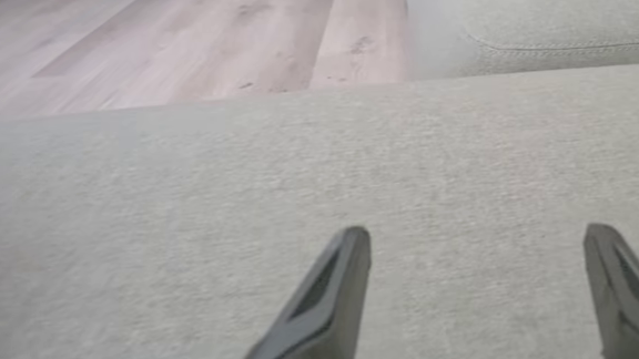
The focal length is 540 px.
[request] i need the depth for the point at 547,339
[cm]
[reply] about 14.7 centimeters
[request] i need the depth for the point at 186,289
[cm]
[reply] about 20.3 centimeters
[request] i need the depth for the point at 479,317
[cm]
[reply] about 16.0 centimeters
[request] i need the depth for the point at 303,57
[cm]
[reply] about 150.3 centimeters
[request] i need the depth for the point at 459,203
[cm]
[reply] about 21.0 centimeters
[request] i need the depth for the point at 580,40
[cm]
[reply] about 48.2 centimeters
